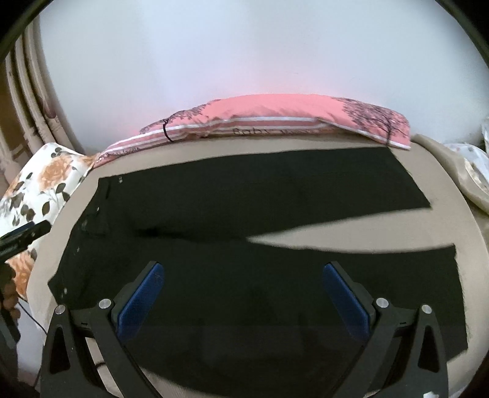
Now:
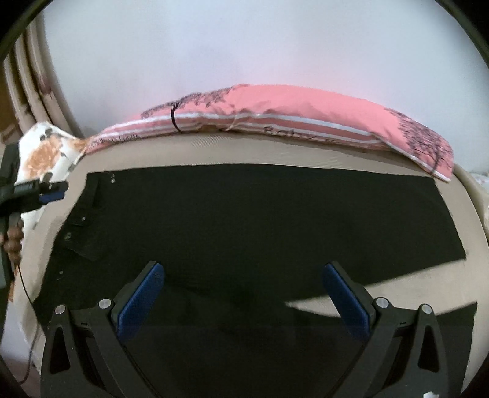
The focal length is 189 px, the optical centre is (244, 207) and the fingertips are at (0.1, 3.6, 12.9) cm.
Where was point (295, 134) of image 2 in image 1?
[257, 131]
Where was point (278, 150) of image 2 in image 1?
[246, 144]
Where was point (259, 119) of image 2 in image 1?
[227, 124]
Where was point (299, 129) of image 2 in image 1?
[258, 126]
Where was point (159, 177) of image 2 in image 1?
[158, 176]
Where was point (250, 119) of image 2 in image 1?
[221, 125]
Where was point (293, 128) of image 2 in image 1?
[253, 126]
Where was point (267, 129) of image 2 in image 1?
[235, 130]
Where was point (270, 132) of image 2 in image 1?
[238, 132]
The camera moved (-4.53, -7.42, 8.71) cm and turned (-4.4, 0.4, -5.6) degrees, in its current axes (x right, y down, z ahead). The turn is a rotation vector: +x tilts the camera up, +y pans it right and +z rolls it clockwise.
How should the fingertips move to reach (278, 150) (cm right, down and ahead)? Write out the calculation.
Same point in image 1: (246, 144)
Lens distortion: too large to triangulate
Depth by eye ≈ 31.5 cm
Right of the camera ≈ 6.0 cm
Down from the camera ≈ -9.9 cm
Offset = (right, down, depth) − fingertips = (6.0, -9.9, 31.5) − (0.1, 3.6, 12.9) = (5.9, -13.5, 18.6) cm
Is that point where the fingertips would close? no
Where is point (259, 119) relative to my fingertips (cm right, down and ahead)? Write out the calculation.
Same point in image 1: (227, 124)
Lens distortion: small
With the camera's turn undone = (227, 124) rotated by (4.4, -0.4, 5.6) degrees = (234, 105)
Parallax in x = 234 − 259 = -25 px
Pixels from centre = 234 − 244 = -10 px
Depth = (focal length × move right − pixels from centre × move ahead) / parallax = (189 × (-4.53) − (-10) × 8.71) / (-25) = (-856.17 − (-87.1)) / (-25) = -769.07 / (-25) = 30.8 cm
Right of the camera ≈ 2.7 cm
Down from the camera ≈ -15.5 cm
Offset = (right, down, depth) − fingertips = (2.7, -15.5, 30.8) − (0.1, 3.6, 12.9) = (2.6, -19.1, 17.9) cm
Is that point where the fingertips would close? no
